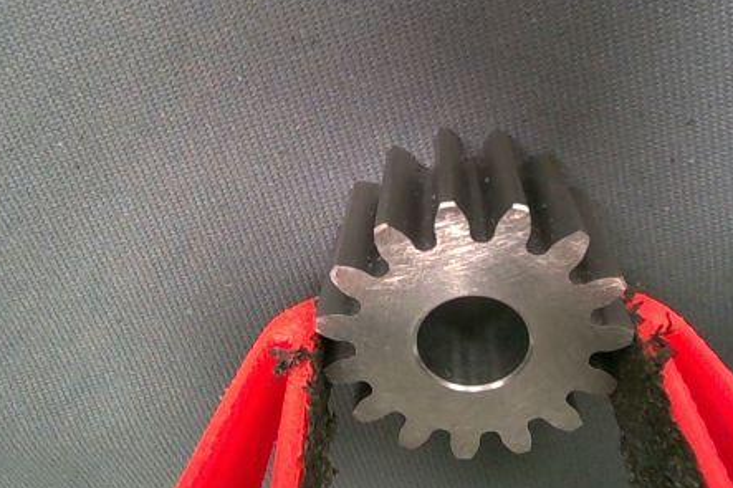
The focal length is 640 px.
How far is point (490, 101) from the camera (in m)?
0.096
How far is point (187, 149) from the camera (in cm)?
10.1
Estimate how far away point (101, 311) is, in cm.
11.3
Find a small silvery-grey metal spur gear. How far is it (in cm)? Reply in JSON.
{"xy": [474, 361], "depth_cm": 8.7}
